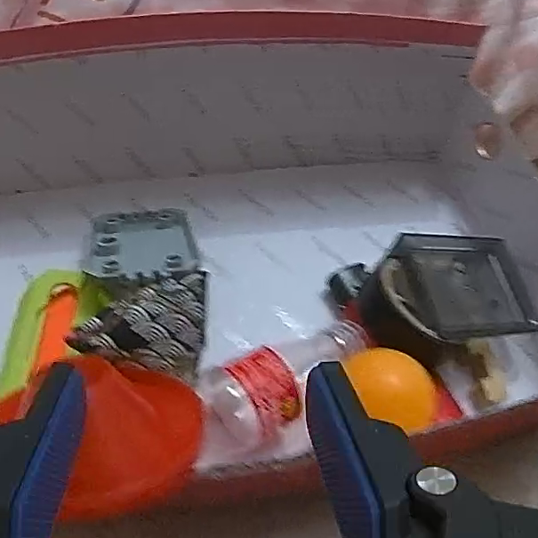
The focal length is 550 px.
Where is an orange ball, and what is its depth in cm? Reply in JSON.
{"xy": [391, 389], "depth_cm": 16.6}
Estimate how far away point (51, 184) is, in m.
0.270
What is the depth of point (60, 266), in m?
0.239
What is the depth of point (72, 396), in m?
0.110
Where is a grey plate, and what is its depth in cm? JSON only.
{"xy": [142, 246], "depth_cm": 23.0}
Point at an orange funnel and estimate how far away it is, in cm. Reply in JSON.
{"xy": [133, 429], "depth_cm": 13.2}
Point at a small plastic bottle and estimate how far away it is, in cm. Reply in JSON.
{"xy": [267, 384], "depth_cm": 17.1}
